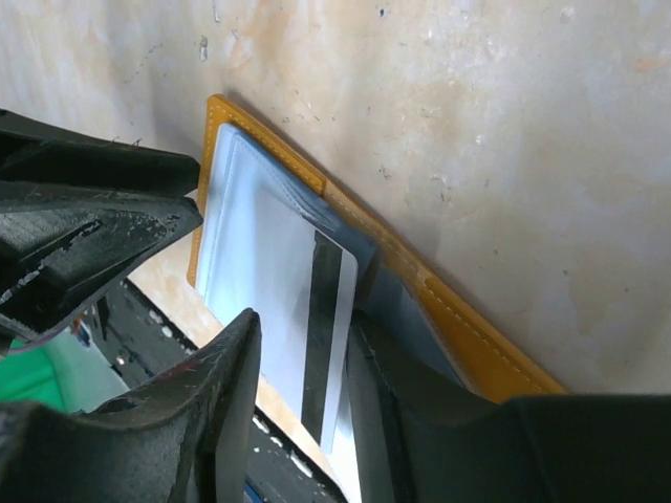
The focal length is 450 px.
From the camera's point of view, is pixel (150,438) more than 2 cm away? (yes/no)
Yes
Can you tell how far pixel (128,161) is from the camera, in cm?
17.5 cm
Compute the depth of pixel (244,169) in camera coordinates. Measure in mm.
159 mm
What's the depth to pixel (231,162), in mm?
164 mm
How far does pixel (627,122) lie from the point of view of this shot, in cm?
8.5 cm
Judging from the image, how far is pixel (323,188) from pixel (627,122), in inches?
3.2 in
